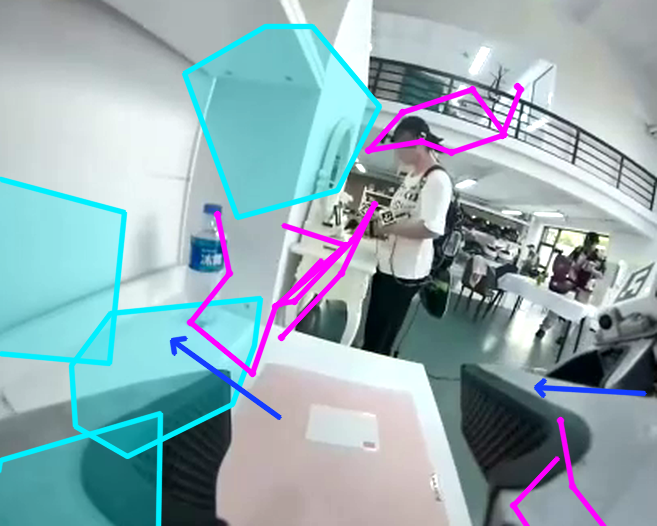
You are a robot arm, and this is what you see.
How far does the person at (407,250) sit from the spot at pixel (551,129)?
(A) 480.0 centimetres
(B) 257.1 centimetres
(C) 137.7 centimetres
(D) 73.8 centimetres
A
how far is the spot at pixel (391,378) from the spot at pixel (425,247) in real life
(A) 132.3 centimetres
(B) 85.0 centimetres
B
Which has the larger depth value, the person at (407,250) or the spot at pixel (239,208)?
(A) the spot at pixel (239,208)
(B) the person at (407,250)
B
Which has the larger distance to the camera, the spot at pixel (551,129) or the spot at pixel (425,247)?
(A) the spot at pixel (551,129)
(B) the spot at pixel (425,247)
A
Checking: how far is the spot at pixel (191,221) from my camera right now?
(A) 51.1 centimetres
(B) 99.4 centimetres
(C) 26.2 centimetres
A
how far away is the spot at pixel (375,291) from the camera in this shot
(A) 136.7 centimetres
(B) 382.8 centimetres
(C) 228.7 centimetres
A
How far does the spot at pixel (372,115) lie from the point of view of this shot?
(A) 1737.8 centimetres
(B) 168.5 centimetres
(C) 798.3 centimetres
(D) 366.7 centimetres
D
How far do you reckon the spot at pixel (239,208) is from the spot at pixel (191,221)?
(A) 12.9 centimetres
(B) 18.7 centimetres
A
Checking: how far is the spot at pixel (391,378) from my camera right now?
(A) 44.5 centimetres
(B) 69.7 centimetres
A
